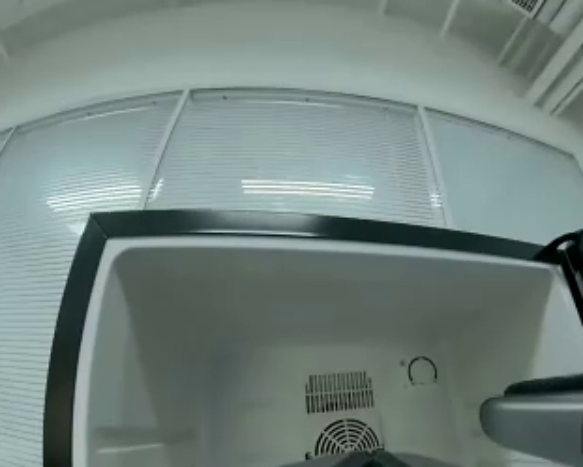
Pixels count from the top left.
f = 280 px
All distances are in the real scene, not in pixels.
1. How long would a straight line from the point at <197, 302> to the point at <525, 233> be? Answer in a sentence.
distance from the point at <197, 302> to the point at <525, 233> is roughly 1.267 metres
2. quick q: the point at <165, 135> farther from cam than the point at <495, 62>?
No.
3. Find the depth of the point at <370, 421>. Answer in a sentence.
The picture puts the point at <370, 421> at a depth of 0.287 metres.
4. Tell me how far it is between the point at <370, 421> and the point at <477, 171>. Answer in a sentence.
The vector from the point at <370, 421> to the point at <477, 171> has a length of 1.215 metres.
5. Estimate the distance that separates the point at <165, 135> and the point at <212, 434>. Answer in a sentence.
Taking depth into account, the point at <165, 135> and the point at <212, 434> are 1.210 metres apart.
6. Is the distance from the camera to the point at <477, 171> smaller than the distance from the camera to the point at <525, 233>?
No.
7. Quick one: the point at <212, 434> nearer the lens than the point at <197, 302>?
No.
